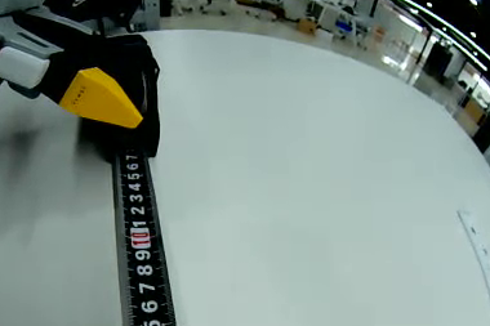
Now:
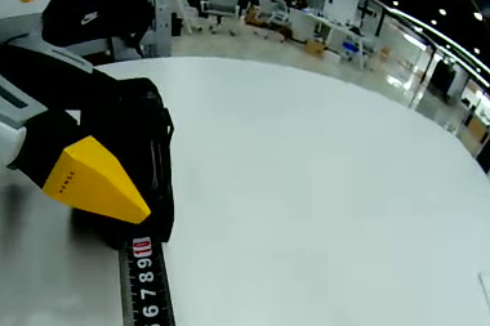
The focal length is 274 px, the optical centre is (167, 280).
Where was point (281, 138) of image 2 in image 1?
[259, 89]
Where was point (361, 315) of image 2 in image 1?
[335, 222]
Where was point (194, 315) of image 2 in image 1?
[181, 212]
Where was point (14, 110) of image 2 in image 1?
[41, 48]
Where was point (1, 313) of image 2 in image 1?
[11, 226]
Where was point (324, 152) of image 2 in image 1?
[299, 101]
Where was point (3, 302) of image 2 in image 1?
[12, 217]
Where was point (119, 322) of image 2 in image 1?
[116, 220]
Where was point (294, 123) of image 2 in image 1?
[272, 79]
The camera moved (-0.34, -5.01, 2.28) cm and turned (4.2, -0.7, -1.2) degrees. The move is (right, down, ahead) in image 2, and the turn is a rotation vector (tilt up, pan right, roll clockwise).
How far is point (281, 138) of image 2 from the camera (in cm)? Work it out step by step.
Same point in image 1: (259, 89)
Lens distortion: too large to triangulate
Depth by eye ~ 21.9 cm
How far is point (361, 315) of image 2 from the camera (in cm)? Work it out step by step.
Same point in image 1: (335, 222)
Lens distortion: too large to triangulate
Depth by eye ~ 14.7 cm
